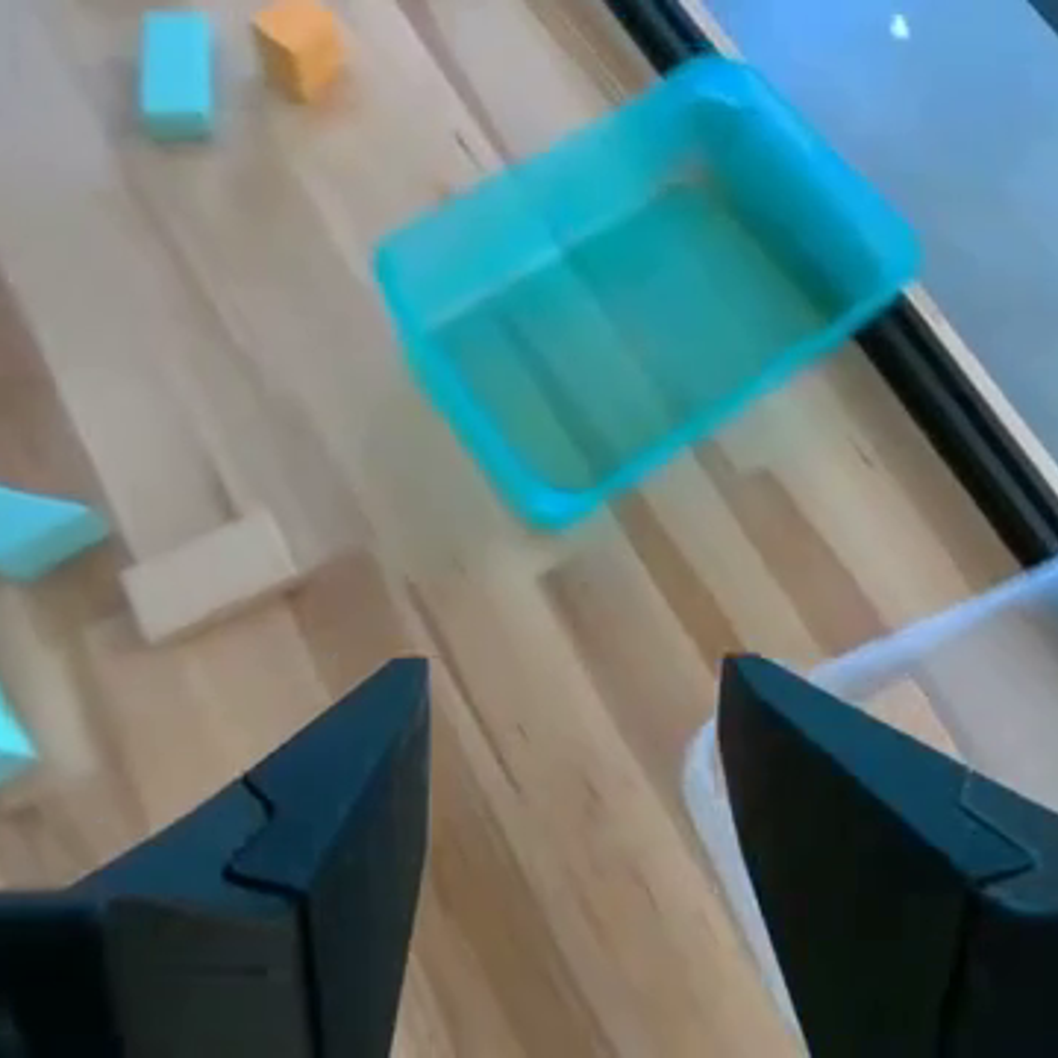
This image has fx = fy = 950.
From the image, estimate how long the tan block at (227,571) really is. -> 6.1 cm
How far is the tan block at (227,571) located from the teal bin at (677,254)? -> 24.5 cm
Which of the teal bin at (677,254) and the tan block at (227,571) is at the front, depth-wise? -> The tan block
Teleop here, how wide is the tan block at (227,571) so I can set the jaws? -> 3.1 cm
